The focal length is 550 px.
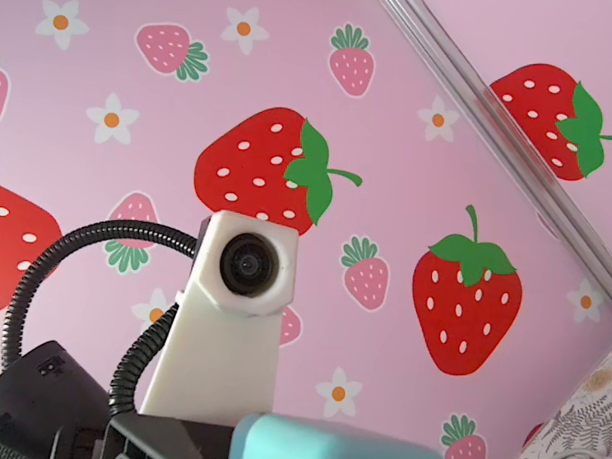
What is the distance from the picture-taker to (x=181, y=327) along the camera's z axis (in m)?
0.20

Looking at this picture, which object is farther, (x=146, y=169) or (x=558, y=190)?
(x=558, y=190)

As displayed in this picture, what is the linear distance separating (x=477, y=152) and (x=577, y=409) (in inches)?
14.16

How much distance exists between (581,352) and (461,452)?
0.23 meters

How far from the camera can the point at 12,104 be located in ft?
2.34

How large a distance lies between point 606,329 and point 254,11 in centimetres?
67.5

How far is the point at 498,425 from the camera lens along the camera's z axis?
2.529ft

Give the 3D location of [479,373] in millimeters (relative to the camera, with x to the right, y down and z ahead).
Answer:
(248, 195, 777)

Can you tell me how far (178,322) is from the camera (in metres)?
0.20

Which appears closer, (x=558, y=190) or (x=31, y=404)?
(x=31, y=404)

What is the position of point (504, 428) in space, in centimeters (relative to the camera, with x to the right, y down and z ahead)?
(28.5, 27.0, 77.2)

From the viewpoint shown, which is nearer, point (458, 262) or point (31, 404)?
point (31, 404)

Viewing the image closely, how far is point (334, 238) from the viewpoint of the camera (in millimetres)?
766

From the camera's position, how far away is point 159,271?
718 mm

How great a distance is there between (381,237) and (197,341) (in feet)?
1.95

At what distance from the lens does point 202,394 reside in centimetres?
20.4

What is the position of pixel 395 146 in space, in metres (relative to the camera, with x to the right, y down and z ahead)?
(0.128, -0.107, 0.802)

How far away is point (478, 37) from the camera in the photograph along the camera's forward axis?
76.4cm

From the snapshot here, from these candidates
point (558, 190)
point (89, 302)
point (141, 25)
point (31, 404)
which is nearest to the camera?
point (31, 404)

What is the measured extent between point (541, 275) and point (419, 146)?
0.26m

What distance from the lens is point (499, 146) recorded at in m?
0.82

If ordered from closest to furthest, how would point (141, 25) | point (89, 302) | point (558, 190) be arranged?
point (89, 302) < point (141, 25) < point (558, 190)

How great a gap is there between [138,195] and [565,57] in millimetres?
549
